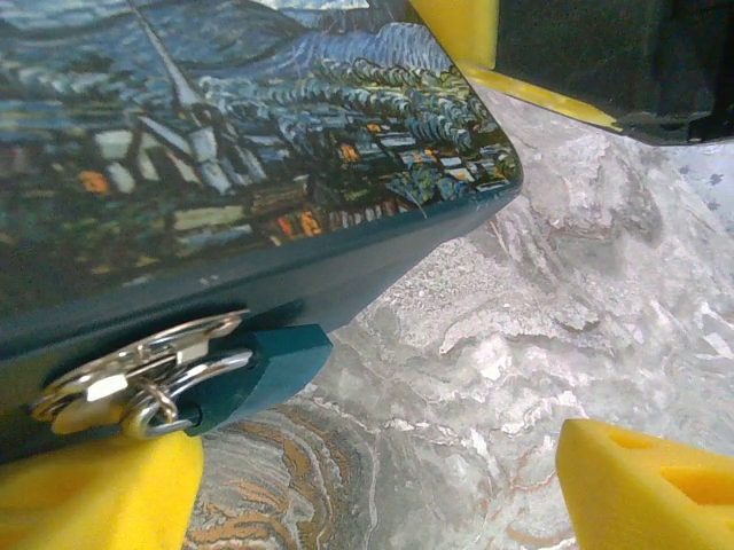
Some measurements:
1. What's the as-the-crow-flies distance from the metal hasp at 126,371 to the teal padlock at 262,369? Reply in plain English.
Around 23 mm, point to point.
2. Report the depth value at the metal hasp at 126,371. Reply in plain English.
Approximately 56 mm.
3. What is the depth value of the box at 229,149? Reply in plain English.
The camera is 56 mm from the box at 229,149.
